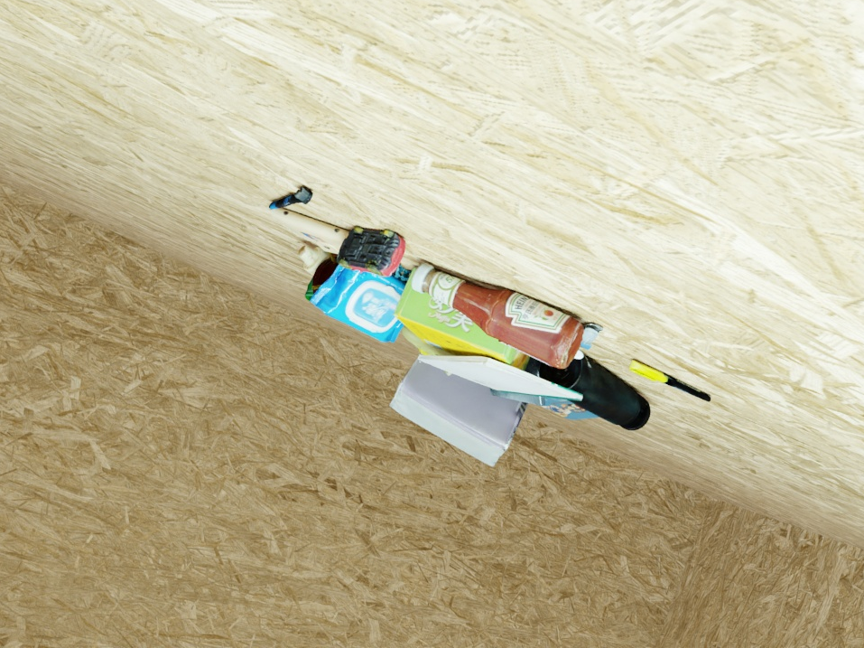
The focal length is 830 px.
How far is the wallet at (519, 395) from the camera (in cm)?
125.8
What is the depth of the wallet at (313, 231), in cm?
103.1
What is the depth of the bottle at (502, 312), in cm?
93.6
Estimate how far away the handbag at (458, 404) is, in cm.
134.4
